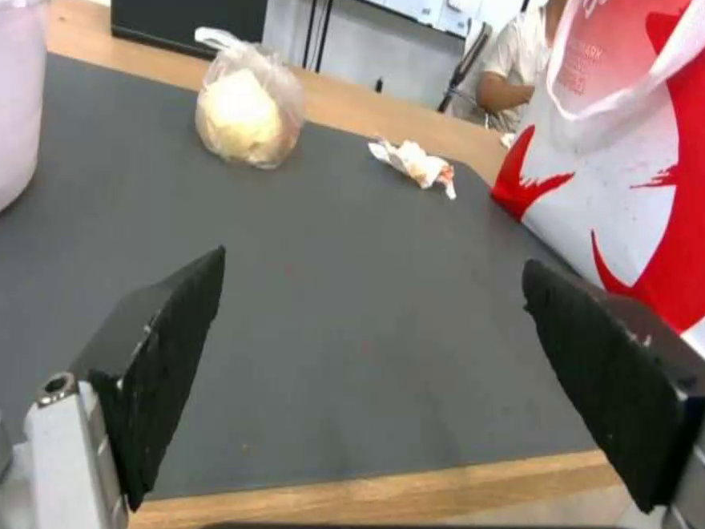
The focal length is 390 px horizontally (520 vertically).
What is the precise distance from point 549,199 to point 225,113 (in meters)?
0.338

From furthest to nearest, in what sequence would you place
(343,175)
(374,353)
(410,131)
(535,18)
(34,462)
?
(535,18) → (410,131) → (343,175) → (374,353) → (34,462)

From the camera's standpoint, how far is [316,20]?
9.330 ft

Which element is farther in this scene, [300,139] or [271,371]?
[300,139]

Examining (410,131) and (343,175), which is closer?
(343,175)

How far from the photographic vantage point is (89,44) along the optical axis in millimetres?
453

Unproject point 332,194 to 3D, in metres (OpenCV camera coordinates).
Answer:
(-0.019, -0.049, 0.365)

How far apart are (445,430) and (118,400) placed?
0.170m

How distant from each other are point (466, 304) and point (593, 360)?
20.8 cm

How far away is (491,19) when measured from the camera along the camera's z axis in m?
3.238

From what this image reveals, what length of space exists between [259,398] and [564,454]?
17.6 cm

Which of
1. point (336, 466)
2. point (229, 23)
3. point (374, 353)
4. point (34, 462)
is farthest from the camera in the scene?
point (229, 23)

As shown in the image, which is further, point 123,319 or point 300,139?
point 300,139

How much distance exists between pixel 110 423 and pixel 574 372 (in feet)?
0.372

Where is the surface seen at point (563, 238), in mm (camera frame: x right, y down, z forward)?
(224, -21, 419)

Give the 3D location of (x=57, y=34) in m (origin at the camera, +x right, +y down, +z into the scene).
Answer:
(-0.348, -0.204, 0.449)

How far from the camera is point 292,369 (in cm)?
20.2

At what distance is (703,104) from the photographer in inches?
11.70

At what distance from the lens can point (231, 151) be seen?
1.095ft

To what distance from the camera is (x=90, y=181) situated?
255mm

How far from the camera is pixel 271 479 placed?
0.158 meters

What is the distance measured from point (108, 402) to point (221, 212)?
8.59 inches

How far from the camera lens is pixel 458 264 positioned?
1.142 ft
